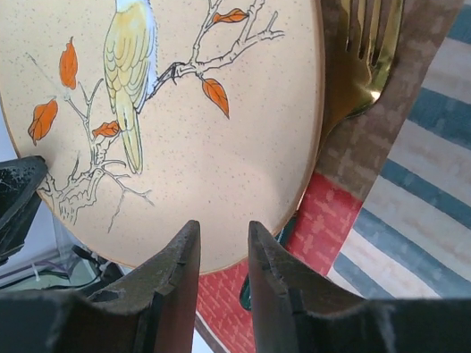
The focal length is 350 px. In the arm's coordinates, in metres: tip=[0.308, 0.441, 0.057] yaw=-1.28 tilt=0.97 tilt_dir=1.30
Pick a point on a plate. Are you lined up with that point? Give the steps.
Plate: at (165, 90)
Going straight down, the gripper lands at: (254, 212)
Offset right in the image ≈ -0.059 m
Offset up in the image ≈ 0.048 m
Image right, in the arm's axes = (cos(yaw), sin(yaw)) = (cos(-1.28), sin(-1.28)) = (0.287, -0.958)
Image up, in the arm's axes = (-sin(yaw), cos(yaw)) = (0.958, 0.287)
Move = offset right × image right + offset up × image up = -0.059 × (0.287, -0.958) + 0.048 × (0.958, 0.287) = (0.029, 0.070) m
Target = tip + move = (0.308, 0.441) + (0.029, 0.070) = (0.337, 0.511) m
Length of the move = √(0.029² + 0.070²) = 0.076 m
Lined up (within 0.02 m)? 0.076 ≥ 0.02, so no
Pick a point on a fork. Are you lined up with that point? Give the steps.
Fork: at (358, 79)
Going straight down, the gripper lands at: (254, 212)
Offset right in the image ≈ 0.028 m
Offset up in the image ≈ 0.061 m
Image right, in the arm's axes = (cos(yaw), sin(yaw)) = (cos(-1.28), sin(-1.28)) = (0.287, -0.958)
Image up, in the arm's axes = (-sin(yaw), cos(yaw)) = (0.958, 0.287)
Move = offset right × image right + offset up × image up = 0.028 × (0.287, -0.958) + 0.061 × (0.958, 0.287) = (0.066, -0.009) m
Target = tip + move = (0.308, 0.441) + (0.066, -0.009) = (0.374, 0.432) m
Length of the move = √(0.066² + (-0.009)²) = 0.067 m
Lined up (within 0.02 m)? 0.067 ≥ 0.02, so no
